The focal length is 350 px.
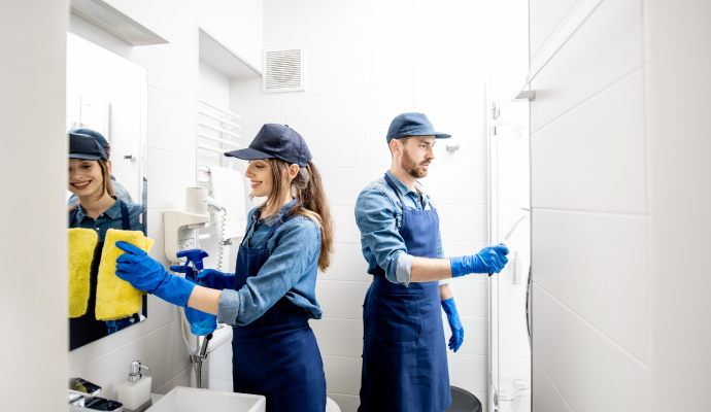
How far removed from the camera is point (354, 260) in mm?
2004

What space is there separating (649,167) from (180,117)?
1.51 meters

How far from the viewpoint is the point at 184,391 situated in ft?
3.65

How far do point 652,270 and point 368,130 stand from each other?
5.56 ft

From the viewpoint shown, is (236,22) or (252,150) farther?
(236,22)

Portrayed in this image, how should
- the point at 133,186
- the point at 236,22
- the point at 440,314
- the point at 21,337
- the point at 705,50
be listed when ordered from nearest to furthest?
the point at 21,337
the point at 705,50
the point at 133,186
the point at 440,314
the point at 236,22

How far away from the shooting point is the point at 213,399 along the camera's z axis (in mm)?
1086

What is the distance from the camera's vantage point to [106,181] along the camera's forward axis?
1.03 metres

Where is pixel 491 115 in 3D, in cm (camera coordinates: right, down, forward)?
(70, -46, 178)

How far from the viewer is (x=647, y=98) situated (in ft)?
1.34

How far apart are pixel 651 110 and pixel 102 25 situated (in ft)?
4.42

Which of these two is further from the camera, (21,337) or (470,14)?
(470,14)

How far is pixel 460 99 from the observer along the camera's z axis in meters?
1.91

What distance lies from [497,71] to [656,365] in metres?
1.58

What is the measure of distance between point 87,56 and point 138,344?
0.95 m

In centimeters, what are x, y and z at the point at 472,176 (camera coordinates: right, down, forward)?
(64, -16, 190)

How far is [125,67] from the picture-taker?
1.12 metres

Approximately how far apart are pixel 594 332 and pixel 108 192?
4.11ft

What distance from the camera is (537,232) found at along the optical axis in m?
0.87

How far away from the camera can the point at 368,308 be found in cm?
151

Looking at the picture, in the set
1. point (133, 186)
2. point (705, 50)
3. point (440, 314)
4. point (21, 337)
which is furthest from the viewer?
point (440, 314)

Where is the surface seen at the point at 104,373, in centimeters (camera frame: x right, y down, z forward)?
(-78, 52, 108)

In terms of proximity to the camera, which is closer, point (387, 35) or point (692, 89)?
point (692, 89)
